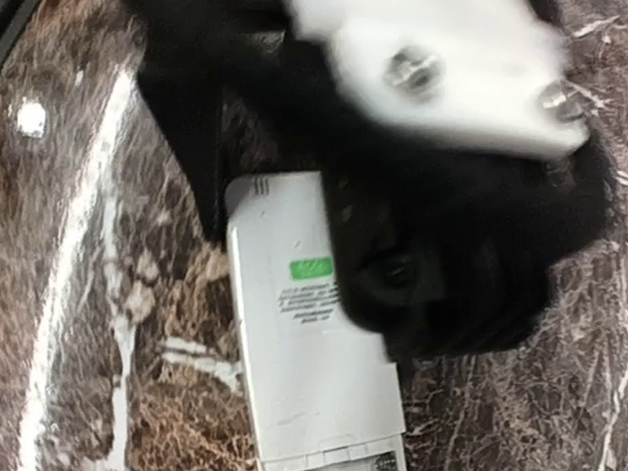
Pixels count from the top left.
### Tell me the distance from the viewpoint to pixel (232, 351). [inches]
6.6 in.

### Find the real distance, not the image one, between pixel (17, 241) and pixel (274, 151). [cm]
11.2 cm.

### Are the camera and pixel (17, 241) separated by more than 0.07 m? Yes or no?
Yes.

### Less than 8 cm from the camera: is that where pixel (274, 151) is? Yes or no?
No.

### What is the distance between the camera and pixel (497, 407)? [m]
0.186 m.

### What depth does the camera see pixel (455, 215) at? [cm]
5.2 cm.

